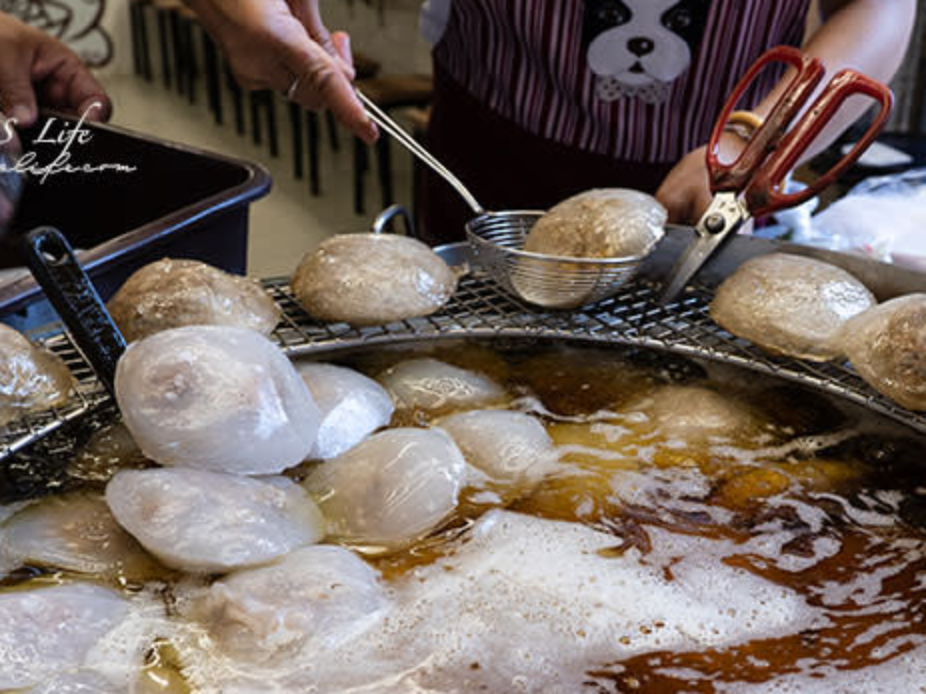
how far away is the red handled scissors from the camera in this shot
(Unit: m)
0.680
